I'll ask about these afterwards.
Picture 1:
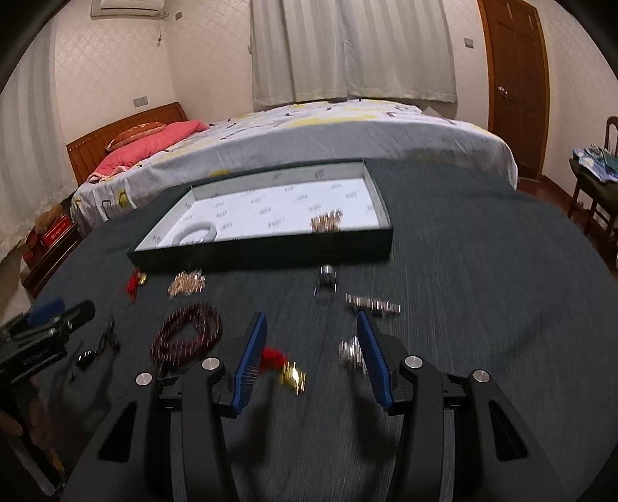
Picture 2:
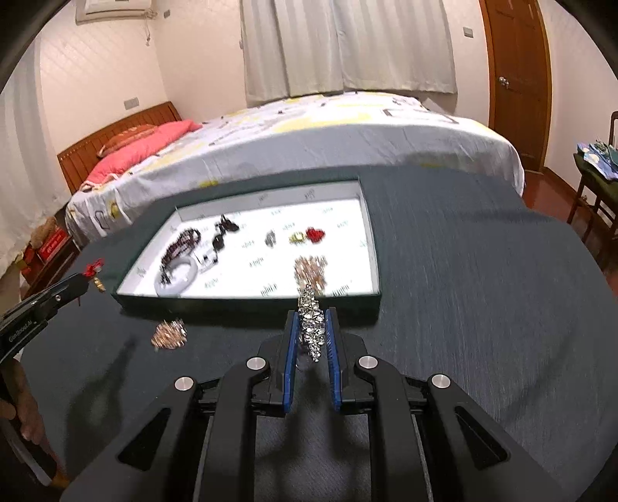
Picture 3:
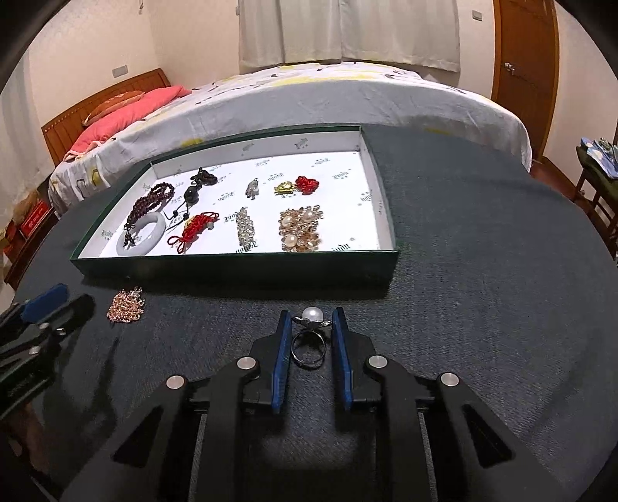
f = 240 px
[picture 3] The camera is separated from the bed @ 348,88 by 38 centimeters.
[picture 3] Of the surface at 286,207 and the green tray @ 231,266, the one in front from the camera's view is the green tray @ 231,266.
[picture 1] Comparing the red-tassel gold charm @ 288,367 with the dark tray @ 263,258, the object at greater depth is the dark tray.
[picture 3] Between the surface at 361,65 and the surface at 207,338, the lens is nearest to the surface at 207,338.
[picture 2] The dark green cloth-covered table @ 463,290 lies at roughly 19 centimeters from the camera.
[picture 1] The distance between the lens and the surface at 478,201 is 29 centimeters.
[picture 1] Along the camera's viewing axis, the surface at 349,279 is 21 centimeters out.
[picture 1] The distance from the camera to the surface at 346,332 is 17 centimeters.
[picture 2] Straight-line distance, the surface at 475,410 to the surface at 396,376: 3 centimeters.
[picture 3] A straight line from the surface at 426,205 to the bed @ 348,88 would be 34 centimeters long.
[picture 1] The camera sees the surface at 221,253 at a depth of 23 centimeters.
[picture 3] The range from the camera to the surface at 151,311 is 15 centimeters.
